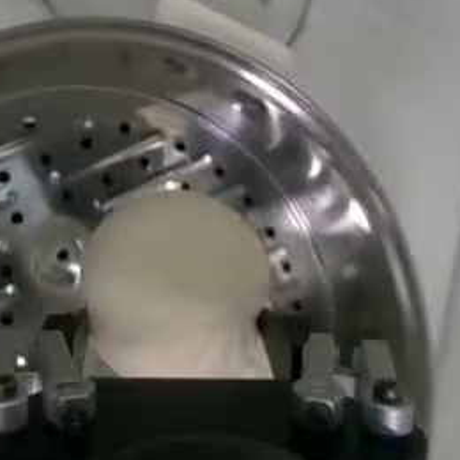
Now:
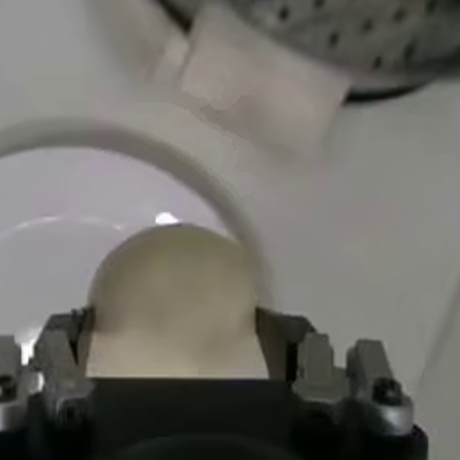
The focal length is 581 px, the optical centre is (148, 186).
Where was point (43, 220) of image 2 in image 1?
out of view
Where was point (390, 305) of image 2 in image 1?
out of view
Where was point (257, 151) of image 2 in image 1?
out of view
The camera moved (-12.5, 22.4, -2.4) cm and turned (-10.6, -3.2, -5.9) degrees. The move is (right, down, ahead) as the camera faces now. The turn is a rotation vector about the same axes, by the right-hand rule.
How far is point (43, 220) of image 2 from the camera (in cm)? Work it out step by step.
Match in image 1: out of view, so can't triangulate
Depth by eye ~ 44.4 cm
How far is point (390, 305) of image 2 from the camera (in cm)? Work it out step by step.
Match in image 1: out of view, so can't triangulate
Depth by eye ~ 52.0 cm
